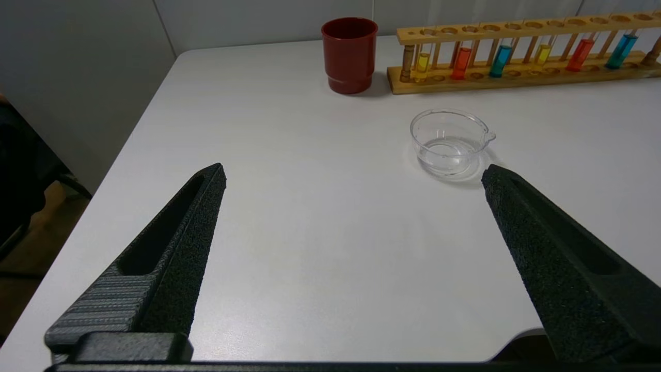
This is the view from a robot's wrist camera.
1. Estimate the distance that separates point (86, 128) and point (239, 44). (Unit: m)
Roughly 0.472 m in a straight line.
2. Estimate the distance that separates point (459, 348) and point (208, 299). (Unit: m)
Roughly 0.217 m in a straight line.
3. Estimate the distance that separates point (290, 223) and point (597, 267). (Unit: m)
Roughly 0.294 m in a straight line.
